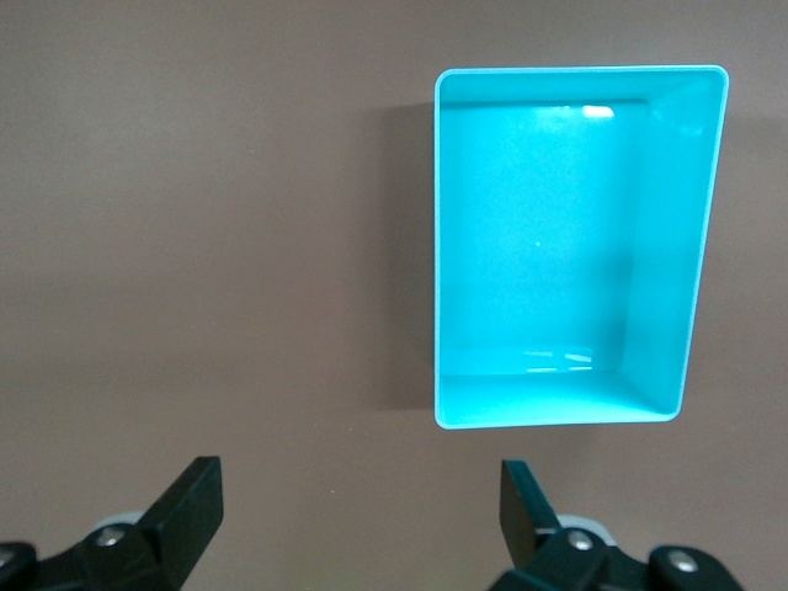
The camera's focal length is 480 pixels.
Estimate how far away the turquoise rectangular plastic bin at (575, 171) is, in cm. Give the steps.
Actual size ≈ 24.9 cm
Opposite edges: (436, 247), (703, 247)
Size in the image = 703 - 436 = 267 px
Depth = focal length × actual size / size in the image = 480 × 24.9 / 267 = 44.8 cm
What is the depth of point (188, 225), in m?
0.50
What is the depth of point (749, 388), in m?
0.56
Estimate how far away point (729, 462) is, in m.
0.59
